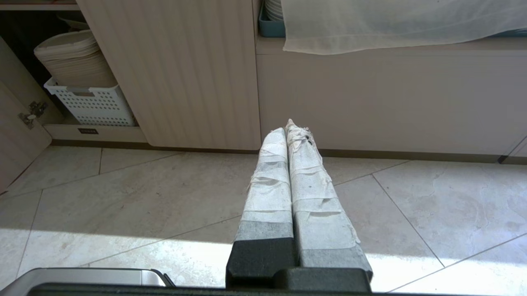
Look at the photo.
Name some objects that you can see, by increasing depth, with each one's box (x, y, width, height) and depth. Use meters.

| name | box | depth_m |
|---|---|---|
| blue tray | [259, 0, 26, 38] | 0.686 |
| beige cabinet | [77, 0, 184, 150] | 0.710 |
| beige cabinet | [257, 38, 270, 117] | 0.726 |
| beige stacked container | [34, 30, 83, 58] | 0.776 |
| beige cabinet | [0, 81, 51, 112] | 0.877 |
| white plastic basket | [44, 77, 91, 49] | 0.882 |
| silver metal object | [17, 101, 31, 29] | 0.921 |

